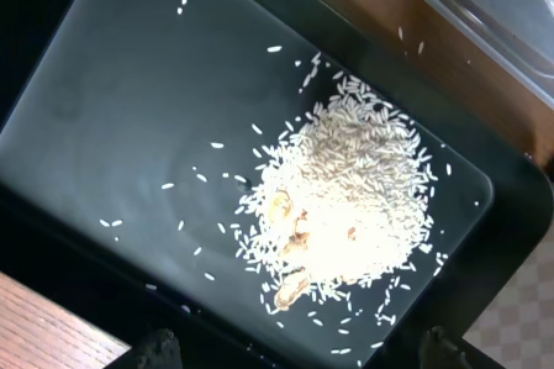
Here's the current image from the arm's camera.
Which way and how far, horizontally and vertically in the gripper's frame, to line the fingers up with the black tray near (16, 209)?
15.7 centimetres to the left, then 2.6 centimetres down.
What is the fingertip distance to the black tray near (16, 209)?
About 20.4 centimetres.
